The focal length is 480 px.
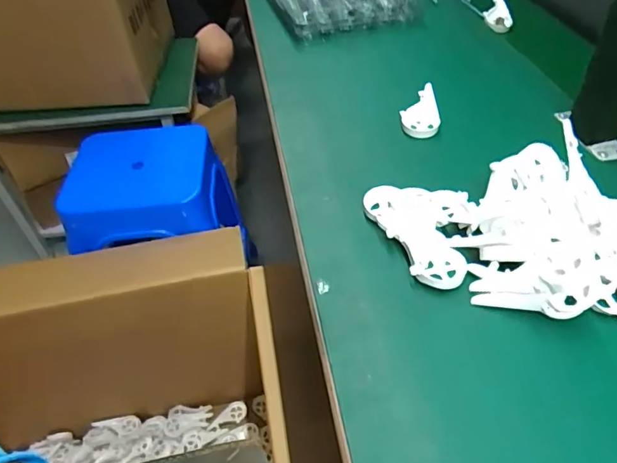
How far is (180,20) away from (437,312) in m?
1.259

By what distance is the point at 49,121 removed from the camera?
1.151 meters

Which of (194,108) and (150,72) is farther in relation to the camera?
(194,108)

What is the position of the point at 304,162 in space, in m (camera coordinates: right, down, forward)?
(-0.004, -0.081, 0.571)

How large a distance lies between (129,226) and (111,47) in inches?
15.55

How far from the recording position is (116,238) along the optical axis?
3.275ft

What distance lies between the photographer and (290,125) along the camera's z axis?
0.635 meters

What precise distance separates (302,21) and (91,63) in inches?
22.67

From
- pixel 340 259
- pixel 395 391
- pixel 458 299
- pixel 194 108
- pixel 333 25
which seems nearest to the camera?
pixel 395 391

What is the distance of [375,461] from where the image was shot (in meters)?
0.319

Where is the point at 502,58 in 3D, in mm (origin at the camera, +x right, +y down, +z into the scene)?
(304, -270, 744)

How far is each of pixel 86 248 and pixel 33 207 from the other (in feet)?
1.542

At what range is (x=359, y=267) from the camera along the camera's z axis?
44.5cm

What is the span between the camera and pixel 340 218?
491 mm

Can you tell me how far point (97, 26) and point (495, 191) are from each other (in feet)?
3.042

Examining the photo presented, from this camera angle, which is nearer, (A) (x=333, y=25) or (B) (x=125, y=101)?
(A) (x=333, y=25)

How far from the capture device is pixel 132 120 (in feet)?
3.795

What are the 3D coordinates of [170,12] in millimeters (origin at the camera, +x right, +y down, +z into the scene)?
(-372, -593, 1332)

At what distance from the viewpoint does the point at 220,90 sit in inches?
77.29

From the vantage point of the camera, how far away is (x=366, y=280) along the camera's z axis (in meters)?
0.435

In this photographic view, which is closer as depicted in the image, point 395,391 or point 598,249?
point 395,391

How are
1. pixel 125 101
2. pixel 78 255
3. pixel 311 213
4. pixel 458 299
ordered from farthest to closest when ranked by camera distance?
pixel 125 101 > pixel 78 255 > pixel 311 213 > pixel 458 299

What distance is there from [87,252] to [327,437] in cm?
63.0
